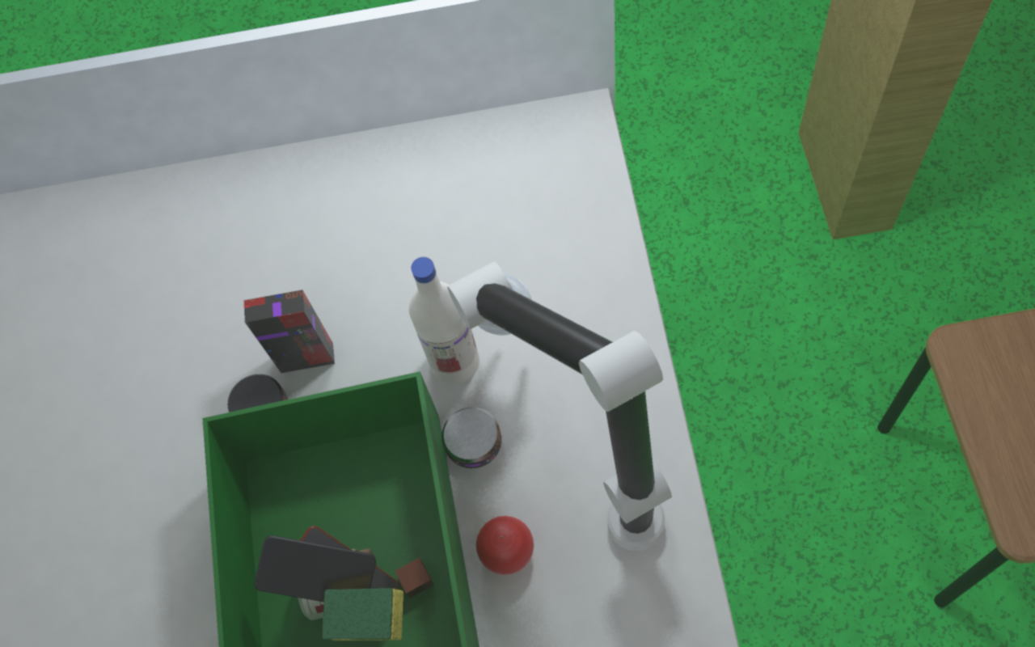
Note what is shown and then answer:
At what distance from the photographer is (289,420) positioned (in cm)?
152.2

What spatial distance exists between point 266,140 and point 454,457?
666 millimetres

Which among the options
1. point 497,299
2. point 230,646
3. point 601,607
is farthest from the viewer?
point 601,607

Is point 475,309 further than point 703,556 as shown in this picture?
No

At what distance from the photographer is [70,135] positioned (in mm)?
1765

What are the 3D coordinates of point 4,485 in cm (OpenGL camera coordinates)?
(-76.9, -24.3, -164.2)

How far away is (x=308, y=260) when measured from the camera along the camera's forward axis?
1765mm

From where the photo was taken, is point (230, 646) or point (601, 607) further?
point (601, 607)

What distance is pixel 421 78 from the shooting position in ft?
5.80

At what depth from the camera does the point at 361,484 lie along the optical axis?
1592 millimetres

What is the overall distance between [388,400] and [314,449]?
0.17 meters

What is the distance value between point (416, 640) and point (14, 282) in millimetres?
902

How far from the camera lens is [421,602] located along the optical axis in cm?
151.0

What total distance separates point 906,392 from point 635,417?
3.925 ft

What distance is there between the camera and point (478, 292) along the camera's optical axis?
51.68 inches

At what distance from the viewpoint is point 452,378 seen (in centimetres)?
162.8

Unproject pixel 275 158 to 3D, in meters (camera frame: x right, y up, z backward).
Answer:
(-0.411, 0.279, -1.858)
